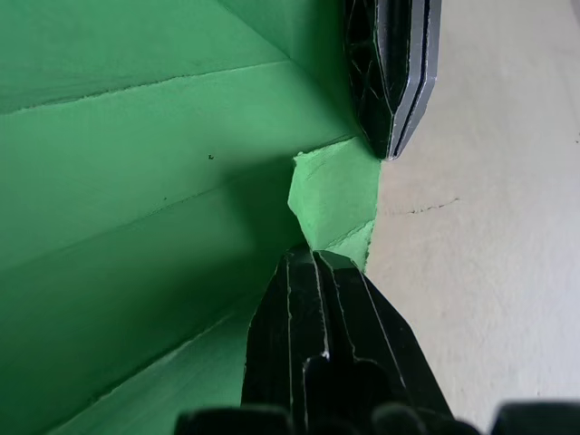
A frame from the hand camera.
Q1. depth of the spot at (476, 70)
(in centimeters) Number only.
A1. 18

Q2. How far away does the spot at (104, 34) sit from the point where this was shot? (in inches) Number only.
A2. 4

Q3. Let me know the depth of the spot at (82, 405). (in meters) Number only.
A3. 0.07

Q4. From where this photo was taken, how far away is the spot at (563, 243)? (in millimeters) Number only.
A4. 174

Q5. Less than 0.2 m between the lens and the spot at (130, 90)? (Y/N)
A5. Y

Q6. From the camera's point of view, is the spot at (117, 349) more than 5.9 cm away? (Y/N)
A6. Y

